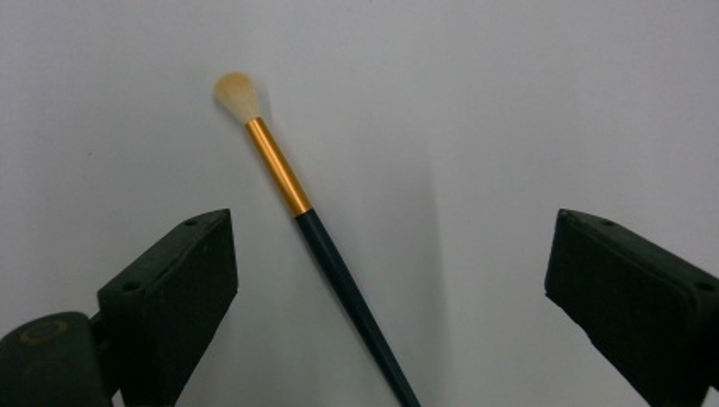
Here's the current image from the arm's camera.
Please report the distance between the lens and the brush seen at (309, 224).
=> 12.6 cm
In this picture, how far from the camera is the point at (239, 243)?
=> 12.5 cm
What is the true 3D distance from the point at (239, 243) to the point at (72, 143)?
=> 6.0 cm
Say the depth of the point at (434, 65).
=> 14.6 cm
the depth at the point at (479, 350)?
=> 14.6 cm
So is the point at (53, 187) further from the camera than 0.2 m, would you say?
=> no
